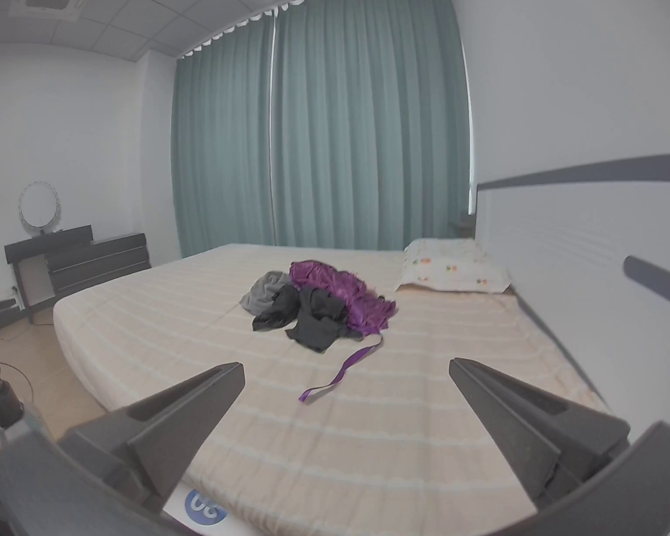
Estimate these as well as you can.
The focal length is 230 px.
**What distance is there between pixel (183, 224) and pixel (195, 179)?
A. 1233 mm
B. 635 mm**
B.

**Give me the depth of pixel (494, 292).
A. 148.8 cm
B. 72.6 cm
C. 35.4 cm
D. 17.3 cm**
B.

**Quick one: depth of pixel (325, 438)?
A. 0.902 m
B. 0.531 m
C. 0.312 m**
C.

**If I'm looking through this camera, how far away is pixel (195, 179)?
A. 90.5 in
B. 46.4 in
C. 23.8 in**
A.

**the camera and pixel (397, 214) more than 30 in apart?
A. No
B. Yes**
B.

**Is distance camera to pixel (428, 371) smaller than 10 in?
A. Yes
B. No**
B.

